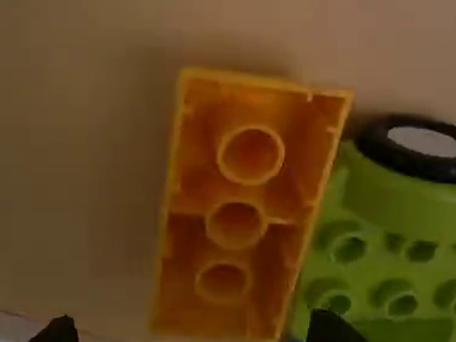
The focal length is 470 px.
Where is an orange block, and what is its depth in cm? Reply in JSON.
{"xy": [254, 145], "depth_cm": 9.5}
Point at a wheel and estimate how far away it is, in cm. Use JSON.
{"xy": [426, 148], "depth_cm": 9.7}
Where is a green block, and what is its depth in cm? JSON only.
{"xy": [431, 266], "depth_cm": 10.5}
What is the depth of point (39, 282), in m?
0.13
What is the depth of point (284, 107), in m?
0.09
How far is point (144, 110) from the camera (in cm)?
11.1
